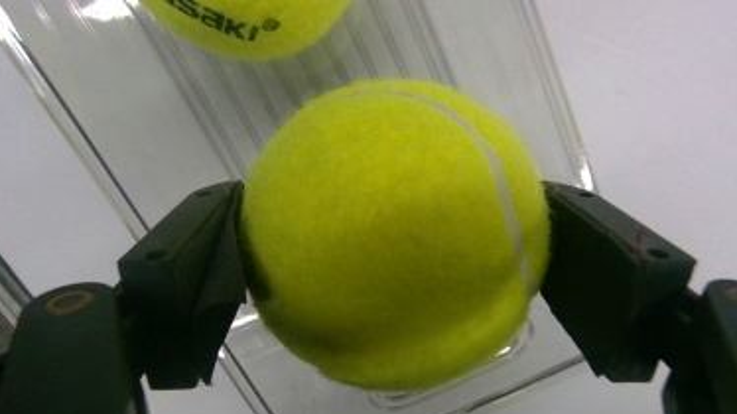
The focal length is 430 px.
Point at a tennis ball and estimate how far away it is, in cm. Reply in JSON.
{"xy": [395, 223], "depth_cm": 7.9}
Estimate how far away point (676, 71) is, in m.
0.162
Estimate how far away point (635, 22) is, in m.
0.156
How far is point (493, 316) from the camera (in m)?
0.086
